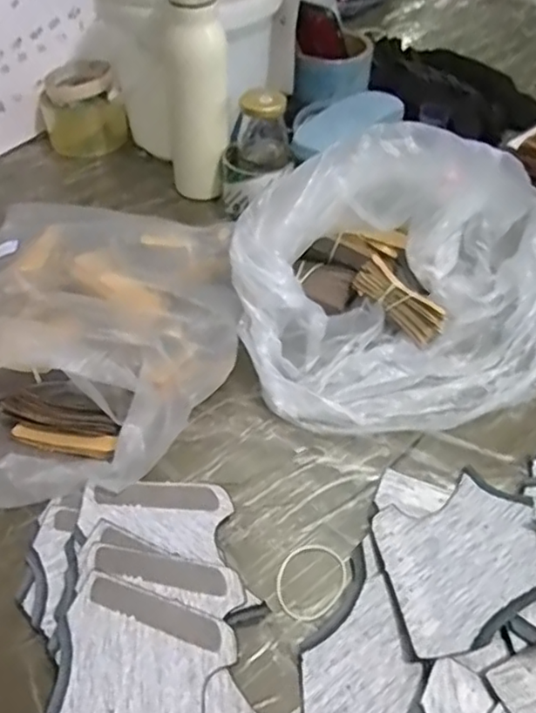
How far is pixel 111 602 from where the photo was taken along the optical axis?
1.290 ft

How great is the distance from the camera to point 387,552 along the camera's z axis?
42.6 cm

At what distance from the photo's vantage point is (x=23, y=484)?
16.57 inches

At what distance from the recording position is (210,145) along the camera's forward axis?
68.6 centimetres

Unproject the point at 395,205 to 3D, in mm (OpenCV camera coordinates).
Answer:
(109, -131, 548)

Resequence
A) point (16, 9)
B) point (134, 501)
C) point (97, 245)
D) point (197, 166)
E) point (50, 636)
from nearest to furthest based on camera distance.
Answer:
point (50, 636), point (134, 501), point (97, 245), point (197, 166), point (16, 9)

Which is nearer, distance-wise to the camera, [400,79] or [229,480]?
[229,480]

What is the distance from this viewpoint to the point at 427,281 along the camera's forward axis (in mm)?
586

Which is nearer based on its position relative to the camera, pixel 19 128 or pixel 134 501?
pixel 134 501

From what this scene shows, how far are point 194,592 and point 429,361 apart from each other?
0.912 ft

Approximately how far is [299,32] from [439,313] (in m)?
0.405

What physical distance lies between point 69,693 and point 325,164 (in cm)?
41.4

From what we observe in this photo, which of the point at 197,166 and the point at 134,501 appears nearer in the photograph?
the point at 134,501

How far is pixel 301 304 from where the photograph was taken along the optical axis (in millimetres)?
528

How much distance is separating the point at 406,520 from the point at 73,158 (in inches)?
23.87

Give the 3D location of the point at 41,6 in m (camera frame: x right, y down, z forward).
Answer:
(-0.293, -0.454, 0.798)

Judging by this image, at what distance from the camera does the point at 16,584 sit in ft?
1.349

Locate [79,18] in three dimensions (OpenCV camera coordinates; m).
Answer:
(-0.252, -0.453, 0.829)

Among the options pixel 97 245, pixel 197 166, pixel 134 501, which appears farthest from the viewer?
pixel 197 166

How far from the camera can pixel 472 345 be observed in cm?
55.9

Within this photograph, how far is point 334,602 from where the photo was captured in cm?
41.1

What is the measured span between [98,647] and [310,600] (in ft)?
0.448

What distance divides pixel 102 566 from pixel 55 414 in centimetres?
14.1
